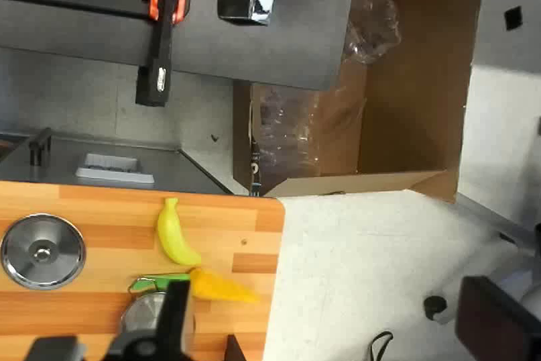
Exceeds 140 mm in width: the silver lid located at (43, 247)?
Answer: no
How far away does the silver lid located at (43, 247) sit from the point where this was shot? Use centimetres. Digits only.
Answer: 57.7
